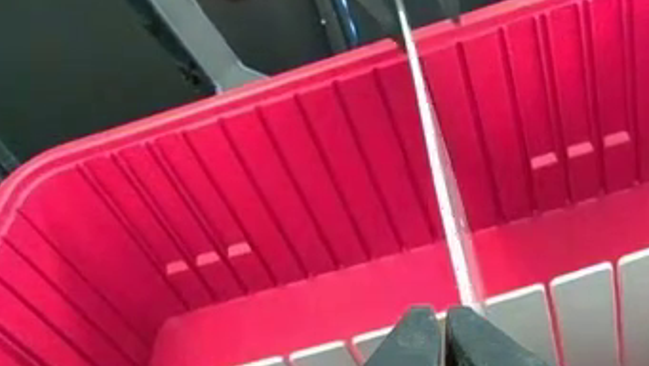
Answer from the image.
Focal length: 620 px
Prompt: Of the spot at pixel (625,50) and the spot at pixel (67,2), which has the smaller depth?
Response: the spot at pixel (625,50)

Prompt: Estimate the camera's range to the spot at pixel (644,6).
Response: 44.5 cm

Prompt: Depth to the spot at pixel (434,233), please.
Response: 56.9 cm

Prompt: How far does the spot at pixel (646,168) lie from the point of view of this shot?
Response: 53.0 cm

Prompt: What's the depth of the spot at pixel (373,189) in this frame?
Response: 53.9 cm

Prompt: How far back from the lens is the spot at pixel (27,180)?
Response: 51.1 cm

